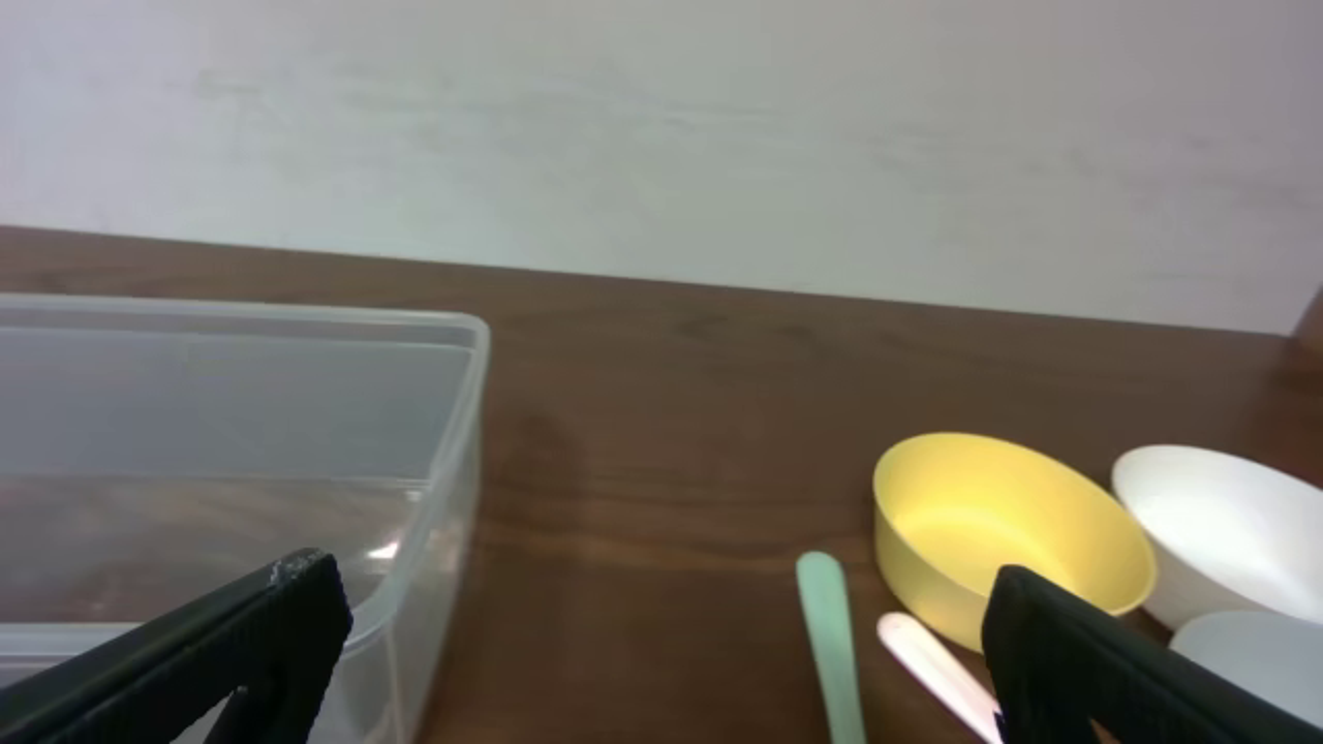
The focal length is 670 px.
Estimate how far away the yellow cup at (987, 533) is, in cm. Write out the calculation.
Real size ≈ 11.7 cm
Edge pixels: (880, 561), (1114, 500)
Size in the image = √((1114 - 880)² + (561 - 500)²) = 242 px
Distance from the camera = focal length · real size / size in the image = 670 · 11.7 / 242 = 32.4 cm
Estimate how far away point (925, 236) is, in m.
0.585
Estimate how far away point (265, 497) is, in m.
0.341
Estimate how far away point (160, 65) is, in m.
0.540
